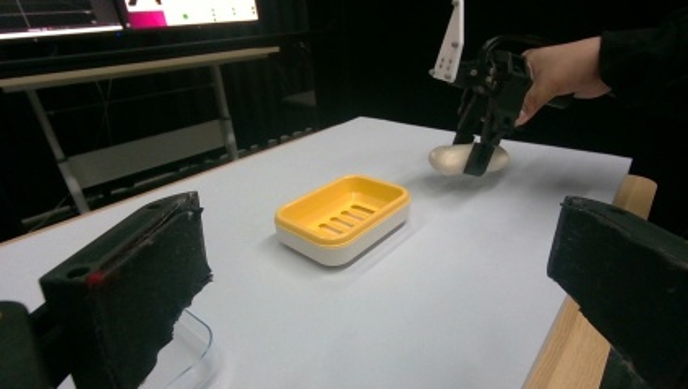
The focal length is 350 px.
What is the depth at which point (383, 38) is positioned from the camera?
1.192 meters

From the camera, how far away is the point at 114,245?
6.7 cm

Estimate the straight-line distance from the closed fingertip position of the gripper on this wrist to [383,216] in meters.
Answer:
0.231

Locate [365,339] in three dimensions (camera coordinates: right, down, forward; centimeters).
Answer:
(1.7, 10.3, 24.8)

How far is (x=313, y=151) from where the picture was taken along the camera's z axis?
0.632 meters

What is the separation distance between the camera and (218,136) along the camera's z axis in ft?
6.497

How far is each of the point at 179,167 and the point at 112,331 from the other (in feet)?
7.764

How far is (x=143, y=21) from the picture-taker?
1.621m

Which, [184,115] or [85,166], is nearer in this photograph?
[85,166]

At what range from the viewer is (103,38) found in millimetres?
1615

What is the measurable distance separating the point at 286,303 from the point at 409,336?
0.101 meters

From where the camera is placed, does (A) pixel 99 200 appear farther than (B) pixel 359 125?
Yes

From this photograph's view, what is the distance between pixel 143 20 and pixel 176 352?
6.035 ft

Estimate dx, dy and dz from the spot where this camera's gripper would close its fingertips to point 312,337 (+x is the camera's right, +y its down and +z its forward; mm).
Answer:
(-32, 97, 139)

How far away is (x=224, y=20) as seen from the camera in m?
1.856

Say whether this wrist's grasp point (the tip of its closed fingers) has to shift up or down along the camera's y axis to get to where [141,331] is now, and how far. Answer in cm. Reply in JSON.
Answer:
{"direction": "down", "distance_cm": 2.1}

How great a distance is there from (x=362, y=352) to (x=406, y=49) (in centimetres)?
105.5

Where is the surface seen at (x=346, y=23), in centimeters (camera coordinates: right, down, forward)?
(1.6, -67.0, 137.4)

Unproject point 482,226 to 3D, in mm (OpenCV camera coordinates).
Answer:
(148, 34, 371)

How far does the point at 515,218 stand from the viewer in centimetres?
38.3

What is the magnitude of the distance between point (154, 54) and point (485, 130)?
1198 mm

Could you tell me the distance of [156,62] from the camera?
46.93 inches

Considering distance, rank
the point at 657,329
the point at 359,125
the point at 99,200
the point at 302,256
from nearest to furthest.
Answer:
the point at 657,329
the point at 302,256
the point at 359,125
the point at 99,200

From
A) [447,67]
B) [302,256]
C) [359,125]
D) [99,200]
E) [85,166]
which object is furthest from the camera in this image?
[99,200]

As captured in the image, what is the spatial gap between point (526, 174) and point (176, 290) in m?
0.502

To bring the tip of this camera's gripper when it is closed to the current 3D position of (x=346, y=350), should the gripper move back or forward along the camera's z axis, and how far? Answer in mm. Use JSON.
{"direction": "forward", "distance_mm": 127}

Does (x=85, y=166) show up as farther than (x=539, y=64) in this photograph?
Yes
